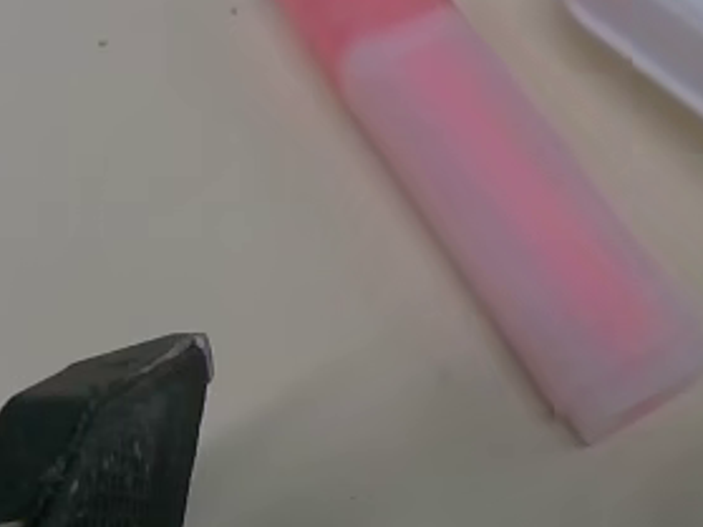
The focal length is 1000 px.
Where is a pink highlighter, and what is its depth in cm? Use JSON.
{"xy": [580, 301], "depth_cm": 15.3}
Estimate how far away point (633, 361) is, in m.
0.150
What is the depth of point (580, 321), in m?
0.152
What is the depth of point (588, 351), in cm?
15.0
